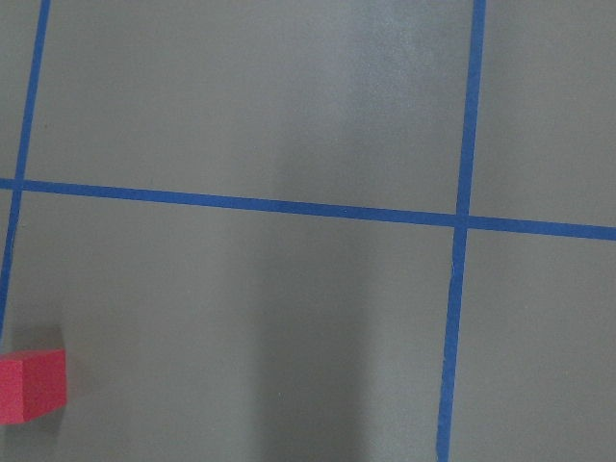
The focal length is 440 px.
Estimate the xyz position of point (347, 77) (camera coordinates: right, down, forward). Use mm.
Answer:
(34, -130, 379)

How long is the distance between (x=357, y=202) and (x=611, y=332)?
219 millimetres

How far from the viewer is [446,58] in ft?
1.21

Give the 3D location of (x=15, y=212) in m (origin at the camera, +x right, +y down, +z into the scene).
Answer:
(-0.276, -0.016, 0.418)

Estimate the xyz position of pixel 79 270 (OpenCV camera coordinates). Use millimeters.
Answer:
(-209, 38, 405)

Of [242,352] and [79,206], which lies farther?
[79,206]

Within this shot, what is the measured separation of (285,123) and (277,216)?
0.264 ft

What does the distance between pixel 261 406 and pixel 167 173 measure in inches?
8.60

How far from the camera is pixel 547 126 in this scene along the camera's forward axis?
0.35 meters

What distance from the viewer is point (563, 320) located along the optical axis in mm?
344

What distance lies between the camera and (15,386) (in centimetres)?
34.9

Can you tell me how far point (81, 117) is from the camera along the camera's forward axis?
0.41 metres

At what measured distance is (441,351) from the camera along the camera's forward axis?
0.35m

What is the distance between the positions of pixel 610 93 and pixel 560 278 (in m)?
0.15

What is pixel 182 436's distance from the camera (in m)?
0.38

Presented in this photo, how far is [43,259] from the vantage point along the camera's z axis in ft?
1.35

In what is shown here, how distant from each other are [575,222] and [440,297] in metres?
0.12

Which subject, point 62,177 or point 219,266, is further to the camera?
point 62,177

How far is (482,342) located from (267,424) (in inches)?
7.45

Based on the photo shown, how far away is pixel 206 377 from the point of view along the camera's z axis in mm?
382
